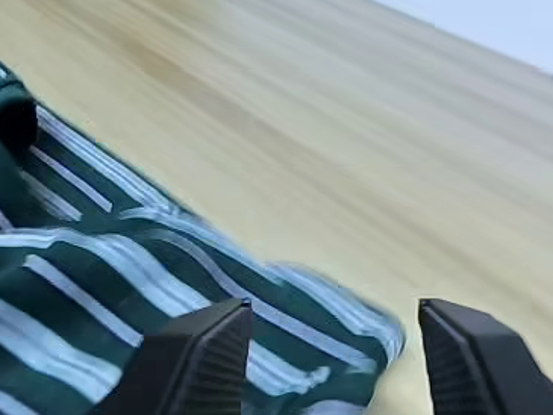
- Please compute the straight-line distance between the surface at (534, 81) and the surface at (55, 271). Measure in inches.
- Just about 23.7 inches.
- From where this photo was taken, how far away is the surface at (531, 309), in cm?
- Approximately 20.1 centimeters.
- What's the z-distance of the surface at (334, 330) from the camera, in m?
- That's 0.152 meters.
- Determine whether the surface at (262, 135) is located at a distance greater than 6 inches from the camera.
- yes
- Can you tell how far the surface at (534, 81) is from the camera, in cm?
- It's roughly 56.8 centimeters from the lens.
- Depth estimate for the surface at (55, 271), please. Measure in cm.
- Somewhere near 15.0 centimeters.
